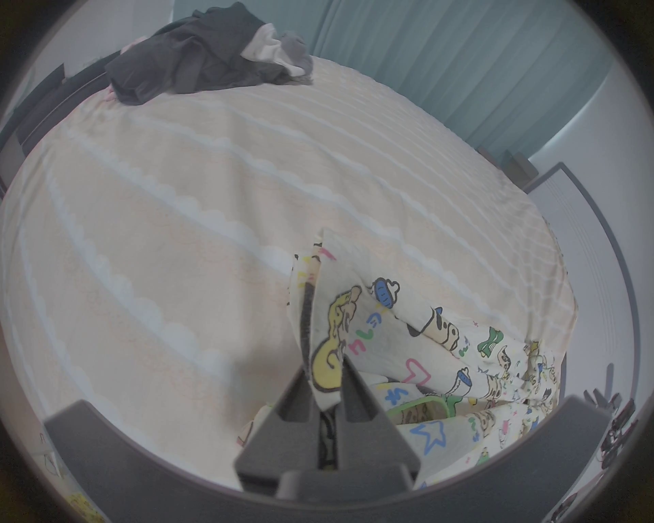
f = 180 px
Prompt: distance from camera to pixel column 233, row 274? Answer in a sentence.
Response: It's 106 millimetres away.

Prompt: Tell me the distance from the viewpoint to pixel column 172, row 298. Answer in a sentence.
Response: It's 87 millimetres away.

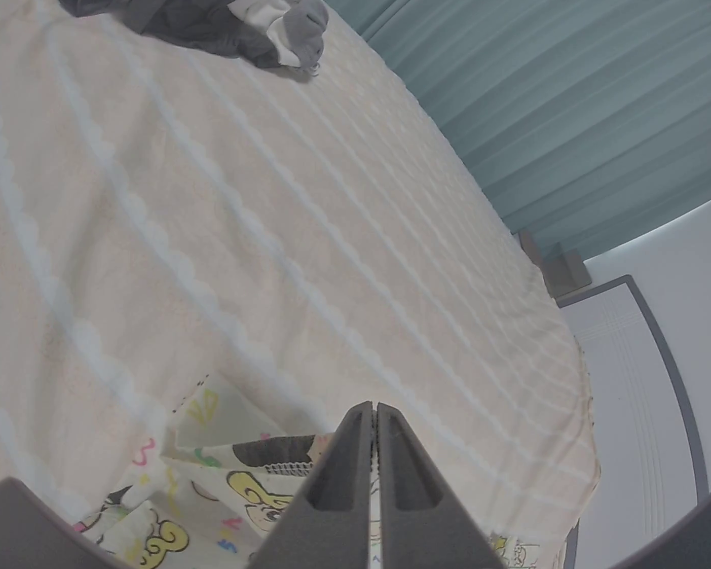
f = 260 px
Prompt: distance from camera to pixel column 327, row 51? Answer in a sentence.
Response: It's 503 millimetres away.

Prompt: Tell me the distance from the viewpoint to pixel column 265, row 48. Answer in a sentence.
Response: It's 286 millimetres away.

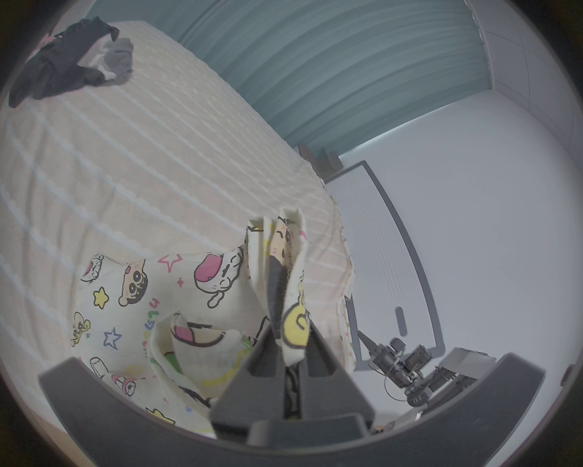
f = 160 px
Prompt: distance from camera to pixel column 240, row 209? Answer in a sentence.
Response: It's 437 millimetres away.

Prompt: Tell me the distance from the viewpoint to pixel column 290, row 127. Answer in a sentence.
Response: It's 1297 millimetres away.

